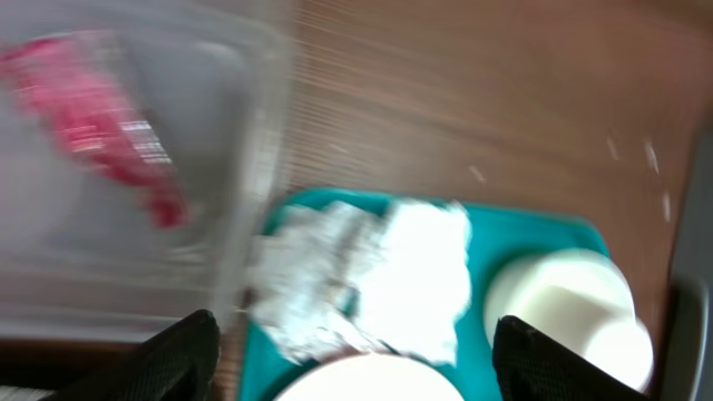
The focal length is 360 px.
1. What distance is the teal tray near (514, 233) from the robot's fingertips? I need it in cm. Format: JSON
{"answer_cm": 25.6}
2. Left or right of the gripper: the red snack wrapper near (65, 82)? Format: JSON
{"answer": "left"}
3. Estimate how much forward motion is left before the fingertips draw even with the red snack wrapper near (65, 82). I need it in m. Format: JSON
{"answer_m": 0.154}
